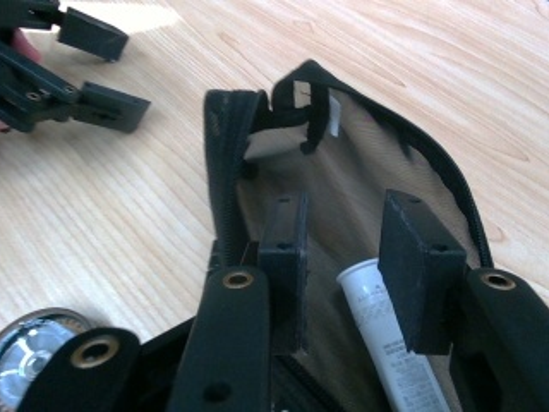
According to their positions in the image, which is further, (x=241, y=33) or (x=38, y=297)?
(x=241, y=33)

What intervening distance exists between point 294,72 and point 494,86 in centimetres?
17.3

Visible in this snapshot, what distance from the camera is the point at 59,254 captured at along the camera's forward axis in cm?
20.8

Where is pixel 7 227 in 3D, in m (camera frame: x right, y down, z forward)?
(-0.146, 0.012, 0.219)

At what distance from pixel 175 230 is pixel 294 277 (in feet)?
0.48

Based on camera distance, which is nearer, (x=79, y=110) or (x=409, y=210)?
(x=409, y=210)

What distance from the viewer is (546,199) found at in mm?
210

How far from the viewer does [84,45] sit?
276 mm

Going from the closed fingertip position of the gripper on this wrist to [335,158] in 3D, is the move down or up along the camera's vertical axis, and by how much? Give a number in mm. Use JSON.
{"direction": "up", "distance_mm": 36}

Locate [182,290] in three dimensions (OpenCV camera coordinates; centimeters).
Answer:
(-4.6, 4.3, 19.3)

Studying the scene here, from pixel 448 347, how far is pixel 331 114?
14.9 cm

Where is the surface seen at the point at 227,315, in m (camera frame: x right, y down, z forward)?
(-0.008, 0.018, 0.064)

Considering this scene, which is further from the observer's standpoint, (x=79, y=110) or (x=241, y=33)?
(x=241, y=33)

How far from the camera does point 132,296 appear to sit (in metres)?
0.19

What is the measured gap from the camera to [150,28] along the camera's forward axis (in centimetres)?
31.4

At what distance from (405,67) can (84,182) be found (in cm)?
23.6

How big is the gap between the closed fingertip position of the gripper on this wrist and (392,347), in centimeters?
7.2

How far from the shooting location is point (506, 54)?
281 millimetres

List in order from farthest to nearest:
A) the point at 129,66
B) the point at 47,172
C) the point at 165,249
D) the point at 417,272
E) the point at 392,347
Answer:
the point at 129,66
the point at 47,172
the point at 165,249
the point at 392,347
the point at 417,272

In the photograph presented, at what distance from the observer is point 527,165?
224mm

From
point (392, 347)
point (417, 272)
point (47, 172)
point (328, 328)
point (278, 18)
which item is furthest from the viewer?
point (278, 18)

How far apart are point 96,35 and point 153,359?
0.28 metres

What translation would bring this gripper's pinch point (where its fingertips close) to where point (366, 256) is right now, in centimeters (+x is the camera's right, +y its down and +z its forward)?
(3.1, 2.1, 8.7)

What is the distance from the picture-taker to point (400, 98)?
25.9cm

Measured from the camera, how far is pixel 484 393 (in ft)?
0.20

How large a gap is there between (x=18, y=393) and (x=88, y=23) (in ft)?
0.75

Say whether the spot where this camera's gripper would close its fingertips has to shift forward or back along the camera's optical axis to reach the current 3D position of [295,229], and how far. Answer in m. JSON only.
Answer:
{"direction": "back", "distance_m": 0.026}
